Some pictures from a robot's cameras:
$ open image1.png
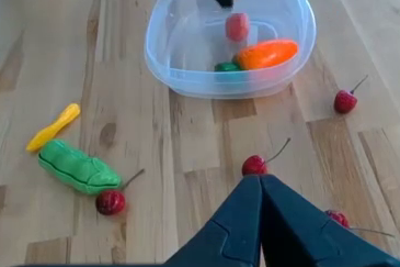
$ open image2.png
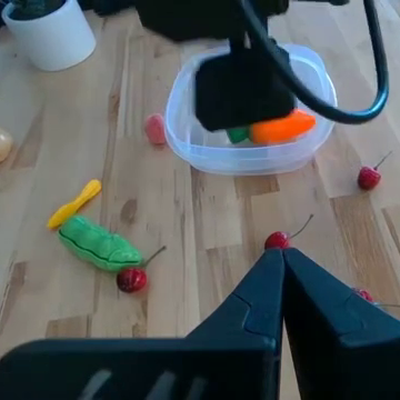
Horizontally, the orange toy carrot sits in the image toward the right.
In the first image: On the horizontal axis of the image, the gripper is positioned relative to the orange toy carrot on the left.
